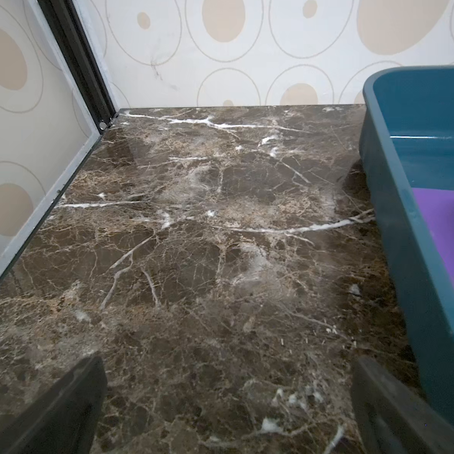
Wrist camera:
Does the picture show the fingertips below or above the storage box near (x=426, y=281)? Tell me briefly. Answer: In the picture, the fingertips are below the storage box near (x=426, y=281).
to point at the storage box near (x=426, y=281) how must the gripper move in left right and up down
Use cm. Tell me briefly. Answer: I'd say 9.5 cm to the right and 1.0 cm up.
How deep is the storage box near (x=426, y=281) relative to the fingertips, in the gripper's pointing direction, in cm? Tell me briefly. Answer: 3.5 cm along the approach axis.
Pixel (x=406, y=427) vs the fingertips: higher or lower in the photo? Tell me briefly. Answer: Pixel (x=406, y=427) is lower in the photo.
